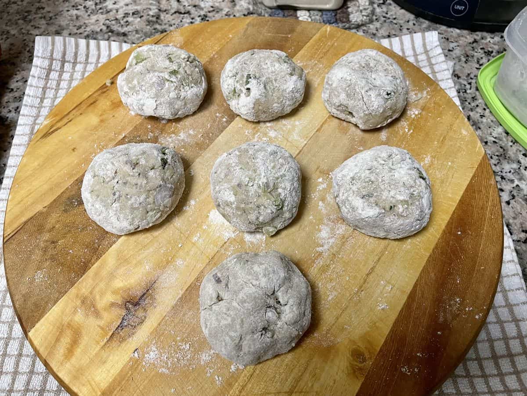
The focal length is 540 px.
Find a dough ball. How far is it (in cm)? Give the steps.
Pixel: (254, 306)
Opposite edges: (211, 345), (297, 268)
Span in pixels = sqrt((297 - 211)^2 + (345 - 268)^2) = 115 px
Actual span: about 7.3 cm
Distance = focal length * actual span / span in pixels = 540 * 7.3 / 115 = 34.3 cm
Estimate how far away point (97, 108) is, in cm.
43.6
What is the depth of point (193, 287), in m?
0.376
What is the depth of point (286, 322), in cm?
34.0
